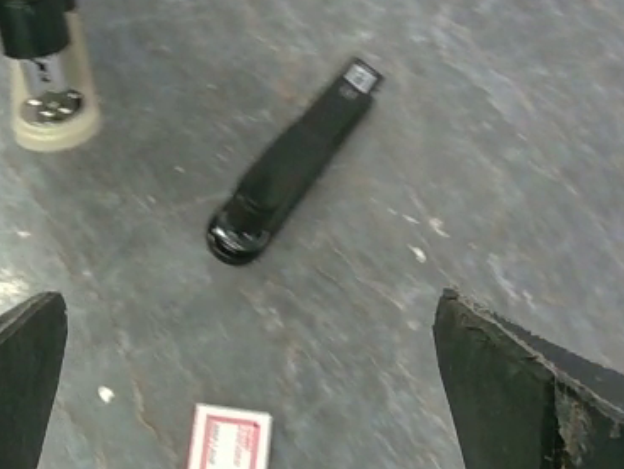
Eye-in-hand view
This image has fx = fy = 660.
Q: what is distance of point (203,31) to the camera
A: 429 millimeters.
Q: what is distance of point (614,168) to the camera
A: 487 millimeters.
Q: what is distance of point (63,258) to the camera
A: 352 millimeters.
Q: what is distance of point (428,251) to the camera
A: 419 millimeters.
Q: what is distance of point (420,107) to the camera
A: 457 millimeters.
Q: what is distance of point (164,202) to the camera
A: 380 millimeters.
